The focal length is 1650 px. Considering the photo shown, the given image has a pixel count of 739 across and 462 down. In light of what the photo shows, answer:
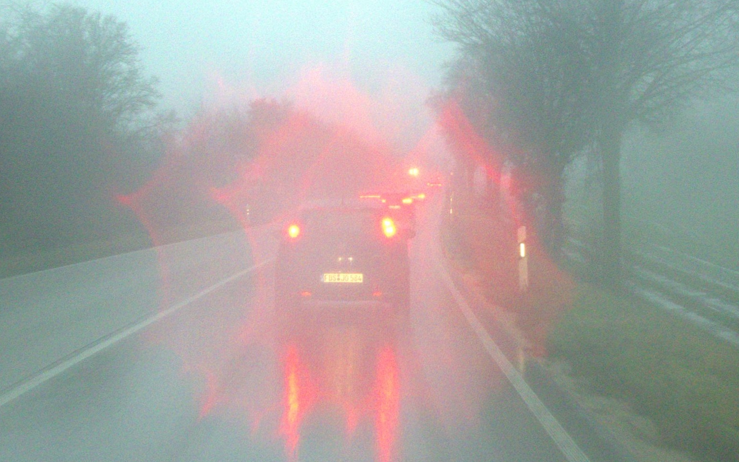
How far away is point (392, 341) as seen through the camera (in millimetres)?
19072

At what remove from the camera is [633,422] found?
1154cm

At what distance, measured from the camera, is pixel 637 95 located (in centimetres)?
4159

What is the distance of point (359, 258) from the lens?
62.5 feet

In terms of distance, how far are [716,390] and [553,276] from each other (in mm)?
11405

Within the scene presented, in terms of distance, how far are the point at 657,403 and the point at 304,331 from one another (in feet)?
24.0

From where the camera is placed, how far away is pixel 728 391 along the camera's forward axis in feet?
40.8

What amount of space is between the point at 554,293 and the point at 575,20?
63.0 ft

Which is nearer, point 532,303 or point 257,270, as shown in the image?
point 257,270

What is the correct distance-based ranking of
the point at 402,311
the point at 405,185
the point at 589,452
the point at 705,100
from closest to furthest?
the point at 589,452, the point at 402,311, the point at 705,100, the point at 405,185

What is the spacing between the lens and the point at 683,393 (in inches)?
487

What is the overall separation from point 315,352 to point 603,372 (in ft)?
18.1

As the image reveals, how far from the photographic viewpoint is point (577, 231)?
78.2 ft

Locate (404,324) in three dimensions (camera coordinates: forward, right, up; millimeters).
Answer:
(19070, 404, -1066)

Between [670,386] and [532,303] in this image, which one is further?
[532,303]

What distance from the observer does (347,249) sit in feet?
62.7

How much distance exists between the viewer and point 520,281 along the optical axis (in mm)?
23883

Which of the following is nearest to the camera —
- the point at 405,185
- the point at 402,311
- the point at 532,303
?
the point at 402,311

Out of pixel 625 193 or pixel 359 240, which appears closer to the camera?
pixel 359 240

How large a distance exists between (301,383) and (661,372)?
20.4 ft

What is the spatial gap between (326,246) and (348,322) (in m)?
0.91

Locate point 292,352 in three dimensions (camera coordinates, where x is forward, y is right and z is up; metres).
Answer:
(19.09, -0.88, -1.39)

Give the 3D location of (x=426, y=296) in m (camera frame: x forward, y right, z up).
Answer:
(19.08, 0.65, -0.75)
